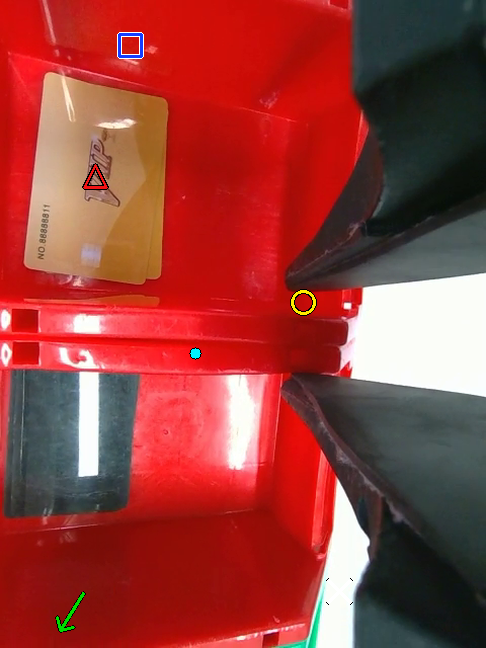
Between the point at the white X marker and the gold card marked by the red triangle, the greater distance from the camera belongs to the point at the white X marker.
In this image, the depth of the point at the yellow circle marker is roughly 205 millimeters.
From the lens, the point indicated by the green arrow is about 141 millimeters away.
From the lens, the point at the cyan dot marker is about 137 millimeters away.
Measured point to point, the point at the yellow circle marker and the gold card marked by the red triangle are 119 millimeters apart.
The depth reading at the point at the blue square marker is 170 millimeters.
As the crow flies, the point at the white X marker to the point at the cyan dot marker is 220 millimeters.
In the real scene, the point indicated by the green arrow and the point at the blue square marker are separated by 235 millimeters, point to point.
